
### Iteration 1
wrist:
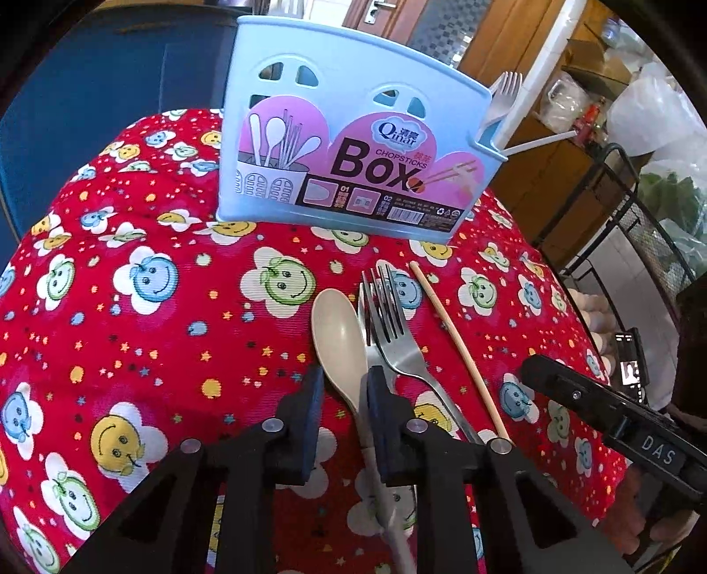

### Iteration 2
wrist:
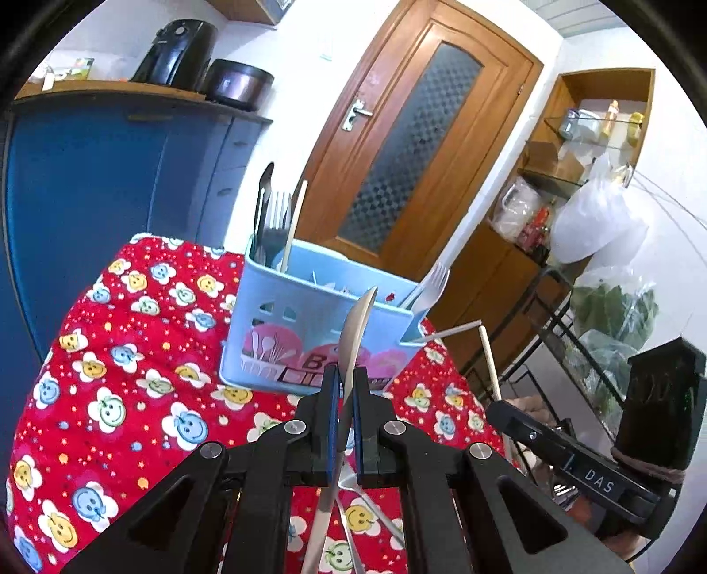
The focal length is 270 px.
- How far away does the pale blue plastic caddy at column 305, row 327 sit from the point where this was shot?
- approx. 8.4 inches
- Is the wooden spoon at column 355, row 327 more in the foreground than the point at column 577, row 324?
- yep
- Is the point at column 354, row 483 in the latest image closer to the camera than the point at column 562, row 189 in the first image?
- yep
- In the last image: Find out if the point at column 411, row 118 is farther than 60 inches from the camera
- nope
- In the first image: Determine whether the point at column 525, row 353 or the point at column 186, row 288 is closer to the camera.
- the point at column 186, row 288
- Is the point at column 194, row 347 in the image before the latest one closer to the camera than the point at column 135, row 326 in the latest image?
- yep
